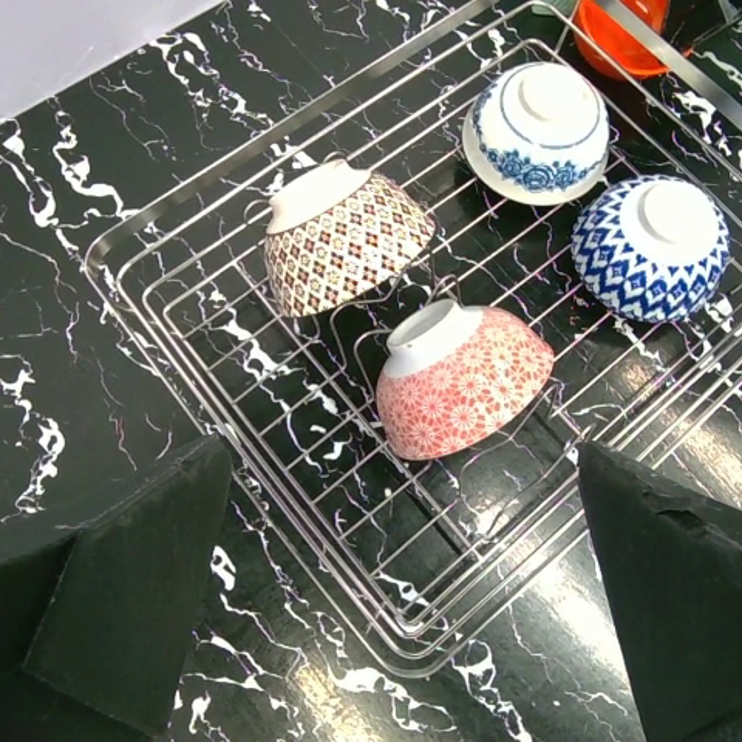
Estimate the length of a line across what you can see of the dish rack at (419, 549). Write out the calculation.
Physical span ≈ 43.0 cm
Edge pixels: (238, 480), (699, 71)
Apparent span = √((699 − 238)² + (480 − 71)²) = 616 px
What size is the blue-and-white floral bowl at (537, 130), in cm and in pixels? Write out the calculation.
Physical span ≈ 10.9 cm
Edge pixels: (462, 133), (608, 133)
Apparent span = 608 − 462 = 146 px
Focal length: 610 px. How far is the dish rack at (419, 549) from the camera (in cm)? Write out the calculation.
Distance from the camera = focal length × physical span ÷ apparent span = 610 × 43.0 ÷ 616 = 42.6 cm
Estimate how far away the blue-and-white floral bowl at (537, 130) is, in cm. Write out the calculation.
Distance from the camera = focal length × physical span ÷ apparent span = 610 × 10.9 ÷ 146 = 45.5 cm
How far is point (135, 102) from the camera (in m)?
0.514
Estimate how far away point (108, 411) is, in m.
0.434
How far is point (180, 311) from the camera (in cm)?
45.9
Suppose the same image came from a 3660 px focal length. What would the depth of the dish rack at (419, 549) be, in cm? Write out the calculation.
Distance from the camera = focal length × physical span ÷ apparent span = 3660 × 43.0 ÷ 616 = 255.5 cm
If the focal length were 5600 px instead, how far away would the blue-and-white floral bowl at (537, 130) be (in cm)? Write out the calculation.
Distance from the camera = focal length × physical span ÷ apparent span = 5600 × 10.9 ÷ 146 = 418.1 cm
